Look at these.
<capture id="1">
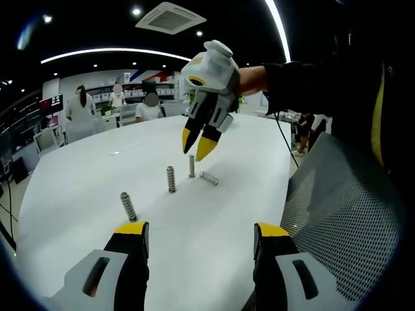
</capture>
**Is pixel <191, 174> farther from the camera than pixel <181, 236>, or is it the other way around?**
Pixel <191, 174>, it's more distant.

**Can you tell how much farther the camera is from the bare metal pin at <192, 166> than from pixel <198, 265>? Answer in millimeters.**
Something like 187 mm.

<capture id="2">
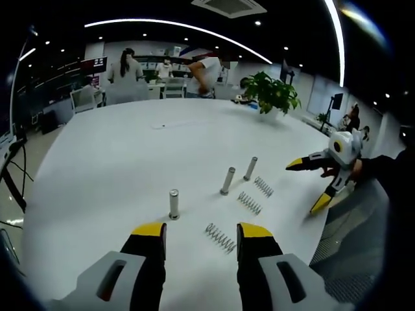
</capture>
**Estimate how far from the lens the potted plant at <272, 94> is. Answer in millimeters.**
The depth is 665 mm.

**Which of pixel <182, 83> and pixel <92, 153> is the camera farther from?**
Pixel <182, 83>, I'd say.

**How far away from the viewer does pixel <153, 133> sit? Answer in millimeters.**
Maybe 441 mm.

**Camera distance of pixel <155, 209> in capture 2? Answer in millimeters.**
205 mm or so.

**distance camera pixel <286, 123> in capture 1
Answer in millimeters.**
Maybe 1470 mm.

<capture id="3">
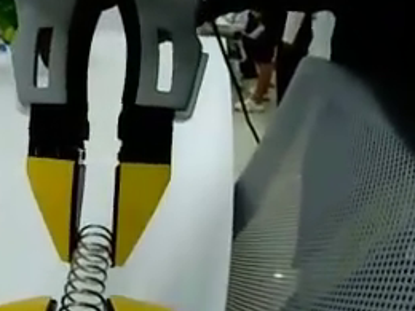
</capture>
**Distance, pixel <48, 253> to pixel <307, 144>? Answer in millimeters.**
It comes to 238 mm.

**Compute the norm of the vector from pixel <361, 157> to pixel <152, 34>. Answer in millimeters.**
Looks like 163 mm.

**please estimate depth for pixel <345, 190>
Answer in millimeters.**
Estimated at 218 mm.

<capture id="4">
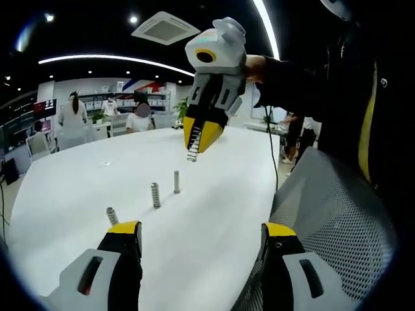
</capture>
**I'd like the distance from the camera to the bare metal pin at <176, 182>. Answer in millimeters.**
The depth is 326 mm.

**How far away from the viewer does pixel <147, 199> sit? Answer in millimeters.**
It's roughly 297 mm from the lens.

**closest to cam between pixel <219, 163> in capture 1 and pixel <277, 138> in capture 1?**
Closer: pixel <219, 163> in capture 1

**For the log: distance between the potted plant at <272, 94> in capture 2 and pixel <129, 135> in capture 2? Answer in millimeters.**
Straight line: 763 mm.

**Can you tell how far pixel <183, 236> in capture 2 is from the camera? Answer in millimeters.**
Roughly 175 mm.

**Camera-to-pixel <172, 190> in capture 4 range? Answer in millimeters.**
Roughly 345 mm from the viewpoint.

